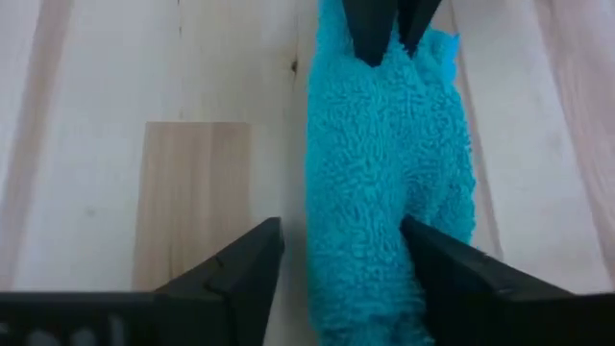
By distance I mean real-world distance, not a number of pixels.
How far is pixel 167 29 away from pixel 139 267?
0.271 ft

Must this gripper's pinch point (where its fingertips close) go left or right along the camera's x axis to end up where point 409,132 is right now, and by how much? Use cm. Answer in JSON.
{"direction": "right", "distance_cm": 2.3}

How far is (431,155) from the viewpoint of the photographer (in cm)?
10.2

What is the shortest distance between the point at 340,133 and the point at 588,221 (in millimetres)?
101

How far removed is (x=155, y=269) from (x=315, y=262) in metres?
0.05

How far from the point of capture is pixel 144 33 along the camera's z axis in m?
0.11

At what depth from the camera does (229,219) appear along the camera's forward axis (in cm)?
10.0

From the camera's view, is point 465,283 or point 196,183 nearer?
point 465,283

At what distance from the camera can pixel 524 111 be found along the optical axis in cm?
12.4

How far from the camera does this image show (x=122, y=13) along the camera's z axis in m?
0.11

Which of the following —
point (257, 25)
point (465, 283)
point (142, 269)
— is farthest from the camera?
point (257, 25)

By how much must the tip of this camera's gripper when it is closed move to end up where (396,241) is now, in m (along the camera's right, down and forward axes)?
(0.015, 0.001, -0.018)

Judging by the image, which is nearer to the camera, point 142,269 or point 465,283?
point 465,283

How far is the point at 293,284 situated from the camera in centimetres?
10.0

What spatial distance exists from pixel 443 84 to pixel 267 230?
0.259 feet

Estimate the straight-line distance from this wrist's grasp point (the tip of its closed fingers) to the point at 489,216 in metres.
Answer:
0.05

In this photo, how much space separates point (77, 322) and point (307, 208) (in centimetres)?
6.9

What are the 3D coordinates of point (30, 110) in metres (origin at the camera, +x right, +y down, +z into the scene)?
(-0.090, -0.021, 0.100)

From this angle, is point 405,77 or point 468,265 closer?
point 468,265

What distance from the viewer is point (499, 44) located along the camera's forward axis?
130 millimetres

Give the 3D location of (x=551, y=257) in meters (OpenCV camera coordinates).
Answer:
(0.087, 0.029, 0.110)

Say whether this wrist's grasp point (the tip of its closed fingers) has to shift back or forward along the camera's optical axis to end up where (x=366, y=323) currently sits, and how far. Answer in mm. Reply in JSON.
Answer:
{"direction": "back", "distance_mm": 24}

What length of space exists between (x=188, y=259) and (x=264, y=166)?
0.04 meters

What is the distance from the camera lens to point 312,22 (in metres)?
0.12

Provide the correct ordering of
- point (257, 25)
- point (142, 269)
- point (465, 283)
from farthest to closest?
point (257, 25)
point (142, 269)
point (465, 283)

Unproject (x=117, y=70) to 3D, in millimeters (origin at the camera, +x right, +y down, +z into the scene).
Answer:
(-66, -36, 107)

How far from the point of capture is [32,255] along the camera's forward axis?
0.09m
